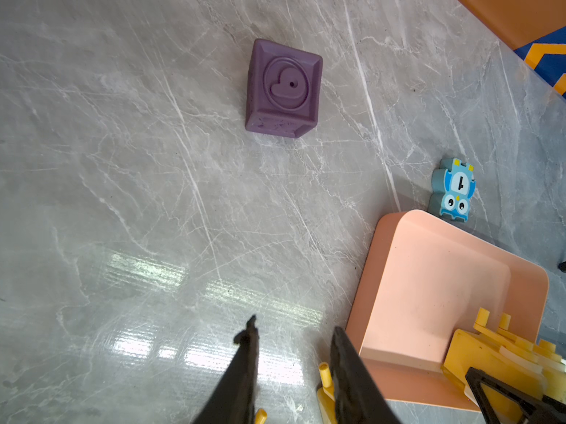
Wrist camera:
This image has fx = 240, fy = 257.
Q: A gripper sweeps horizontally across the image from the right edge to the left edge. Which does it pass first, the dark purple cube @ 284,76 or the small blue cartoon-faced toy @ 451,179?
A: The small blue cartoon-faced toy
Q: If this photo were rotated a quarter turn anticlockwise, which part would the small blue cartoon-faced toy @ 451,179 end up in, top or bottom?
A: Top
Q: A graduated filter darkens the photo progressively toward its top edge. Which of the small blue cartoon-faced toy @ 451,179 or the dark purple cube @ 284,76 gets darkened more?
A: The dark purple cube
